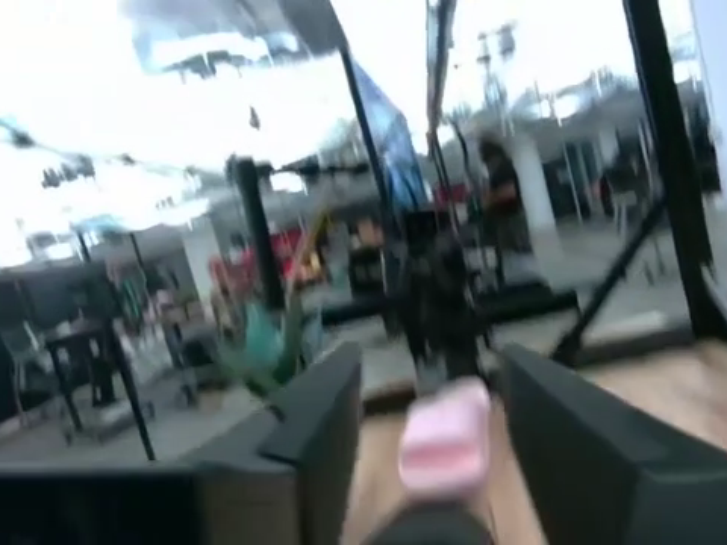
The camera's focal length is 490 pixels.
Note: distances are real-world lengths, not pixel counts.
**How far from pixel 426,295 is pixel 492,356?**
18.0 cm.

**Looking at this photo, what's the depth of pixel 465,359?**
76.3 cm.

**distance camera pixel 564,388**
7.8 cm.

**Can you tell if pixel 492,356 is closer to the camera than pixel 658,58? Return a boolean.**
False

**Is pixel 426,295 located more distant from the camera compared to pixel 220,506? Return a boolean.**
True

